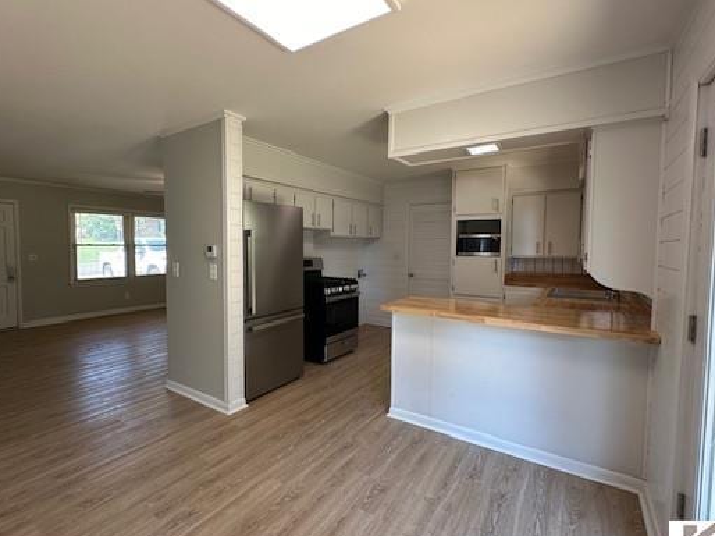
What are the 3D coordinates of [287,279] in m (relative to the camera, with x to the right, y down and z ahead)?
(-0.71, 0.11, 3.54)

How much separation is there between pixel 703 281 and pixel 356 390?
2657mm

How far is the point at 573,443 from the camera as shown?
2.40 m

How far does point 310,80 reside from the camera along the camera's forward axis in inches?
91.8

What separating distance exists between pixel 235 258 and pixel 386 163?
2.49 m

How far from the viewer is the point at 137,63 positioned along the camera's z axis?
2034 millimetres

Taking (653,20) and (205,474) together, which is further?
(205,474)

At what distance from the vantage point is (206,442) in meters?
2.54

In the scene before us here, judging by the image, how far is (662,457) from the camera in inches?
72.7

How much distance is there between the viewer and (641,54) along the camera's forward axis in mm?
2091

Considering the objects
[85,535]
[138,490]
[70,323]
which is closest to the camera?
[85,535]

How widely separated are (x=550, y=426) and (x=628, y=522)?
57 centimetres

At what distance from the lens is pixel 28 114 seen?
2.73 meters

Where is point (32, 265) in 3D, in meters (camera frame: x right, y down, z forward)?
(-5.56, -0.05, 5.76)

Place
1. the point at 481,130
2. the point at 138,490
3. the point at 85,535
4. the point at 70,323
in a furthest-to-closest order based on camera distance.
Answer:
the point at 70,323, the point at 481,130, the point at 138,490, the point at 85,535

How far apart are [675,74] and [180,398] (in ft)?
13.3

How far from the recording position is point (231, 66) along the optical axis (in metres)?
2.10

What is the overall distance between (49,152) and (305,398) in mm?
4004

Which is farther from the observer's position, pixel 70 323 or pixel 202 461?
pixel 70 323

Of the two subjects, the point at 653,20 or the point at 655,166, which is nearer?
the point at 653,20

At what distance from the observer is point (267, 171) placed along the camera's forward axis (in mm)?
3839

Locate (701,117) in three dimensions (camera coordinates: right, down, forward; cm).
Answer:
(133, -59, 157)

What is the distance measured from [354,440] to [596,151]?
2.40 m
